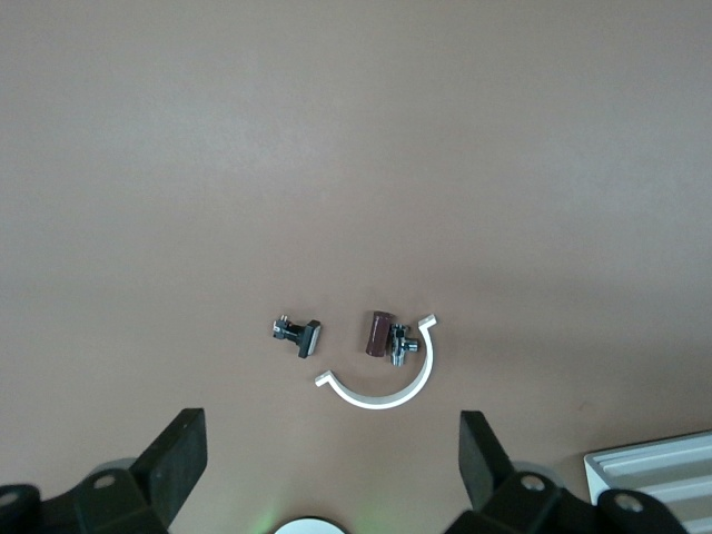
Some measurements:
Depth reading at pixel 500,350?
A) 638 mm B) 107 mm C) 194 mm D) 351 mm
A
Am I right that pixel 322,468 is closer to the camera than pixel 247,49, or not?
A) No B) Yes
A
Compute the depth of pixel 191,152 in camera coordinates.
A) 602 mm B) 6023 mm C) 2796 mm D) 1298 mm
A
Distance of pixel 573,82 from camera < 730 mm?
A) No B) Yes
B
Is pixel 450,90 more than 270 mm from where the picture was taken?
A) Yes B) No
A
